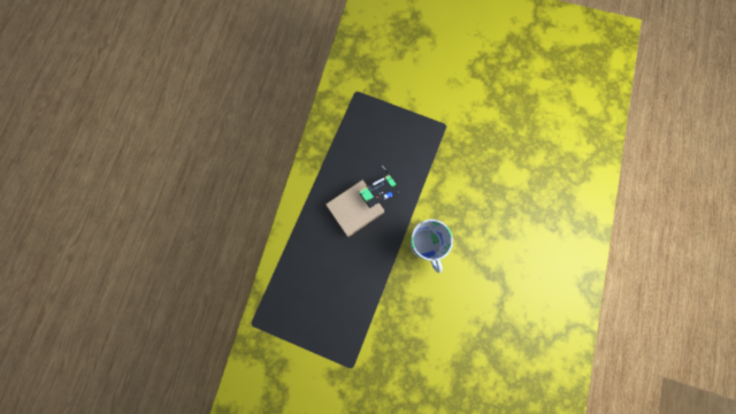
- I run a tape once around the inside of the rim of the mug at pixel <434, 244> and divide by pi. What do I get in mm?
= 83
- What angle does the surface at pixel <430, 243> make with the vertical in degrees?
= 90
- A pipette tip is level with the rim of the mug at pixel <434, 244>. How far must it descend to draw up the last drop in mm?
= 92
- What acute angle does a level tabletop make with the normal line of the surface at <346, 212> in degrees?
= 90
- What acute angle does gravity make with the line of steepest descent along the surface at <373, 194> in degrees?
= 66
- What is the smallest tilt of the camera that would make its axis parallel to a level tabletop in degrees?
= 78
